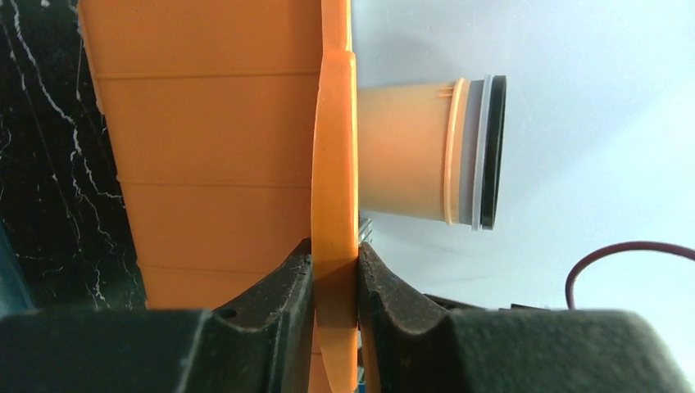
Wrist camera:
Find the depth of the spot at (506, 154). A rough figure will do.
75 centimetres
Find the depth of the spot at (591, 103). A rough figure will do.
66 centimetres
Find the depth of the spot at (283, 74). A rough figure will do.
14 centimetres
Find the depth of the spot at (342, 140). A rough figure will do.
12 centimetres
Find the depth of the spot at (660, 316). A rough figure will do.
73 centimetres
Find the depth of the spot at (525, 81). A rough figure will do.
69 centimetres
